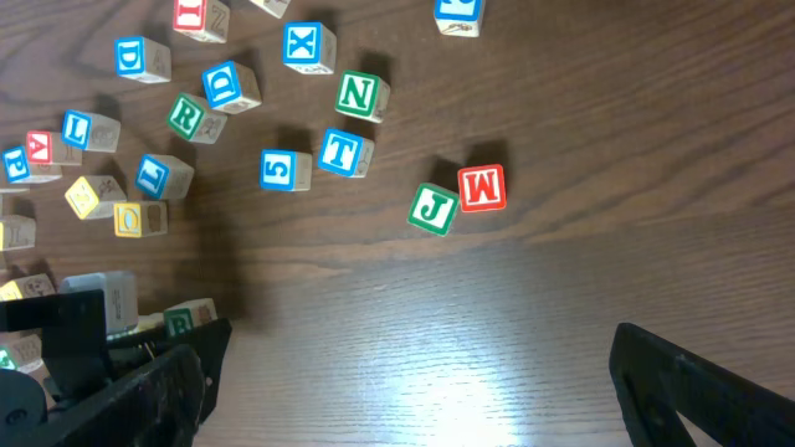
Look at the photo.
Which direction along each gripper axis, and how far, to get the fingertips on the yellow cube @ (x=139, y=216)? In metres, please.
0.22 metres to the left, 0.07 metres down, 0.25 metres forward
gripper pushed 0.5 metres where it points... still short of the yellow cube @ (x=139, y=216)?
no
